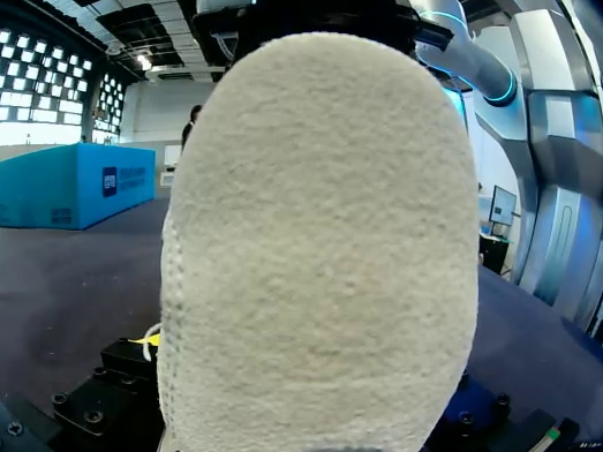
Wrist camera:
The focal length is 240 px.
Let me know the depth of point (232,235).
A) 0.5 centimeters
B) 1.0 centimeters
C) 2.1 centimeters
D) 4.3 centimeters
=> D
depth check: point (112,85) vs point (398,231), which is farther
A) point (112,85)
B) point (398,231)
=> A
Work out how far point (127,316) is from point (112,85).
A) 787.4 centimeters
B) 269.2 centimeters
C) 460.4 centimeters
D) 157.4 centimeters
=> A
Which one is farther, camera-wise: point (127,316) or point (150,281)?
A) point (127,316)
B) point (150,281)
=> B
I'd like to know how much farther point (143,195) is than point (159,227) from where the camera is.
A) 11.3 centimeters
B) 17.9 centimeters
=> B
